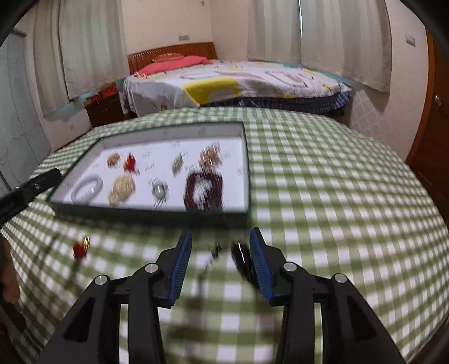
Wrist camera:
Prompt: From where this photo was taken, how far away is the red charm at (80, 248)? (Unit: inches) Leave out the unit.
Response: 5.8

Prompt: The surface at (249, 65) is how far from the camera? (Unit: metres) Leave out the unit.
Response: 1.297

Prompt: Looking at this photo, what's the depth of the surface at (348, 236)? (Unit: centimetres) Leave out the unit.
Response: 15.6

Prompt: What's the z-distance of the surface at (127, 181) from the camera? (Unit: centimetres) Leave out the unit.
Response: 22.5

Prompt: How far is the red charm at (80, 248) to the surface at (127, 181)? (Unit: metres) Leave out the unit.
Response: 0.117

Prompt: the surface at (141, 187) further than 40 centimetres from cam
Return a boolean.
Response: False

